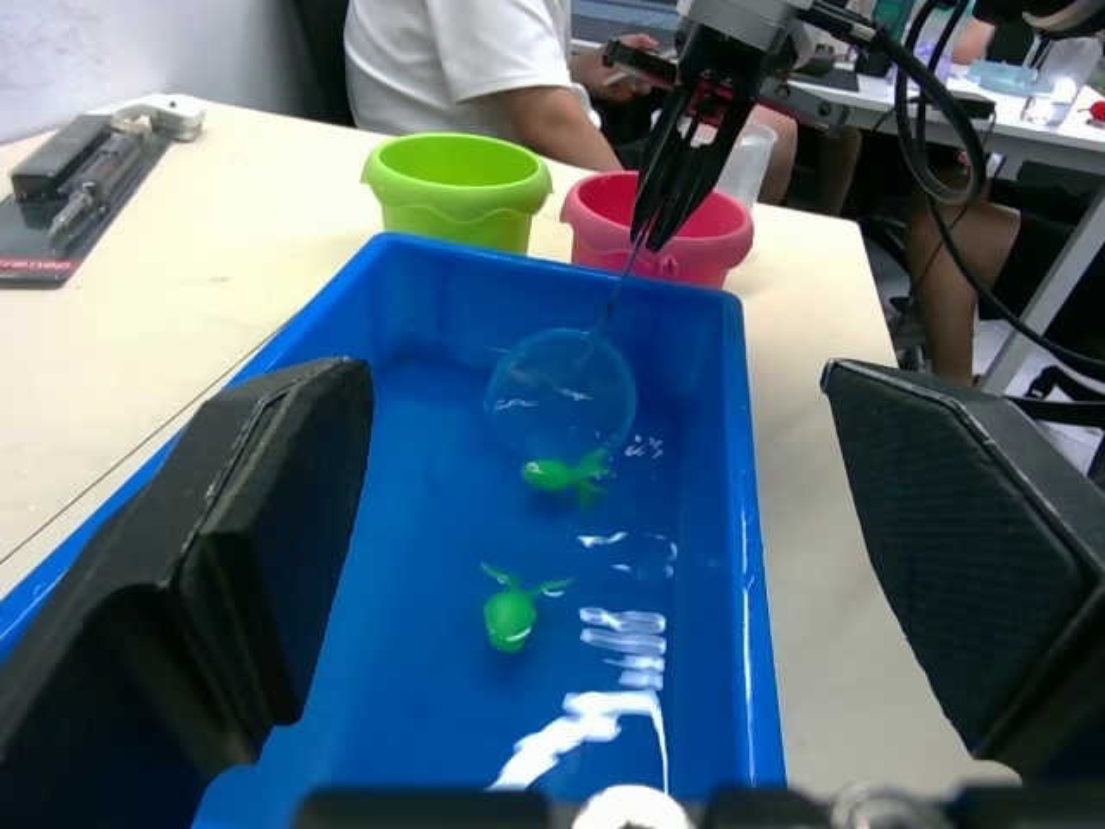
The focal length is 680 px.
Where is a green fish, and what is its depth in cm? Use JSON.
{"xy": [549, 475], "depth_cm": 30.6}
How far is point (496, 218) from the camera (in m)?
0.390
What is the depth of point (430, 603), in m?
0.251
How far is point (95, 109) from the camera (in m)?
0.692
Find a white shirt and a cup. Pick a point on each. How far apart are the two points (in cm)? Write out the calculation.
White shirt: pixel (423, 59), depth ~ 86.1 cm
Cup: pixel (480, 168), depth ~ 48.1 cm
Gap across the image ~ 29.8 cm
Depth gap = 86.1 - 48.1 = 38.0 cm
Straight-line distance = sqrt(gap across the image**2 + depth gap**2) = sqrt(29.8**2 + 38.0**2) = 48.3 cm
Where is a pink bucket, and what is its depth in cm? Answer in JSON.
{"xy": [712, 242], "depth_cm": 34.6}
